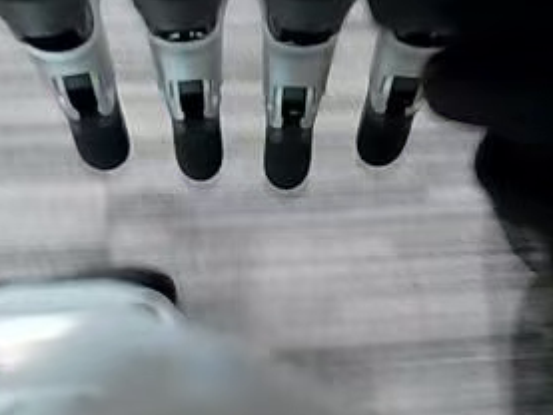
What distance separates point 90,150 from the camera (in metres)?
0.188

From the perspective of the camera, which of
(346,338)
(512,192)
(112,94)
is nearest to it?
(512,192)

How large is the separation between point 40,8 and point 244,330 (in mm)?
489

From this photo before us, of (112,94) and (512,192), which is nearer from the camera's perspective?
(512,192)

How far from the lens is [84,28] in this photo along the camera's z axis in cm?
12.6

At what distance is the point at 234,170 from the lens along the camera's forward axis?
0.648m

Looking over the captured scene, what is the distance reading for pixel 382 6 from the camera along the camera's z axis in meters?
0.066

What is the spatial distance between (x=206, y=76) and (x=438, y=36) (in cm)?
11.8

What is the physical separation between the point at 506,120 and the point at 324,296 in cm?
54.4

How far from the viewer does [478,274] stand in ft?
2.055

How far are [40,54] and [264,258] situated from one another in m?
0.484

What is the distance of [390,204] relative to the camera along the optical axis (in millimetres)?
650

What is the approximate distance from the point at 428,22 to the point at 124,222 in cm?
56.9

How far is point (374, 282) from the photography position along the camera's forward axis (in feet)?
2.005

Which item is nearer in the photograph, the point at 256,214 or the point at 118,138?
the point at 118,138

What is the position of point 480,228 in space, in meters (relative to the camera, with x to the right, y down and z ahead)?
(0.211, 0.023, 0.648)

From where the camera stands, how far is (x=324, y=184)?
2.141 feet

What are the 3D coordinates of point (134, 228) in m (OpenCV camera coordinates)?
(-0.136, 0.021, 0.607)

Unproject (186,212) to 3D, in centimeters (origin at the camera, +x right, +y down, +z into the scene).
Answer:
(-8.8, 0.6, 62.1)

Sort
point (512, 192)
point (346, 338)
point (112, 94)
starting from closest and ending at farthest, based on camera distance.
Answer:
point (512, 192)
point (112, 94)
point (346, 338)

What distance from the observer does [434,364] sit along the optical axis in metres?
0.581

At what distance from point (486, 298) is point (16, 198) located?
0.466 meters

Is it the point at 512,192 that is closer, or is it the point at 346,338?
the point at 512,192
